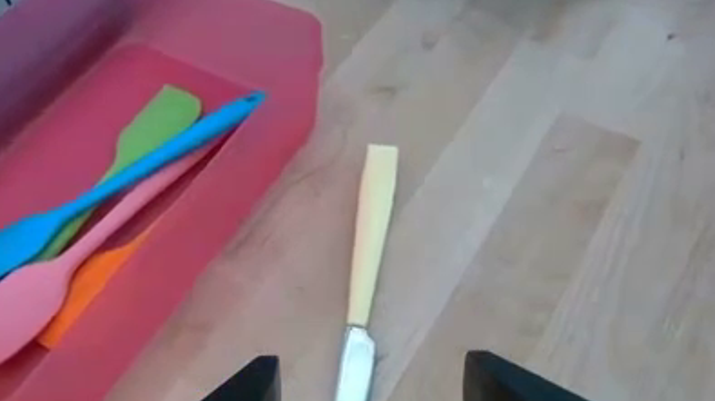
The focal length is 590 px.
In top-left-origin pixel coordinates, is the y of the green utensil at column 169, row 113 minus the y of the pink spatula at column 0, row 325 negative or positive?
[A] positive [B] negative
=> B
Which vertical line of a 3x3 composition grid lies farther from the pink spatula at column 0, row 325: right or left?
[A] right [B] left
=> A
If the green utensil at column 169, row 113 swapped spots with whatever lies at the centre of the frame, would the centre item head left or right?
[A] left [B] right
=> A
If you removed whichever of the cream-handled knife at column 378, row 176 or the green utensil at column 169, row 113 is further left in the image, which would remain?
[A] the green utensil [B] the cream-handled knife
=> B
Which way could the pink spatula at column 0, row 325 slide in the image and risk hitting the cream-handled knife at column 378, row 176, left or right?
[A] left [B] right
=> B
If the robot collected items in top-down order as shown in the photo, which of the cream-handled knife at column 378, row 176 or the green utensil at column 169, row 113 would be collected later?
[A] the green utensil [B] the cream-handled knife
=> B
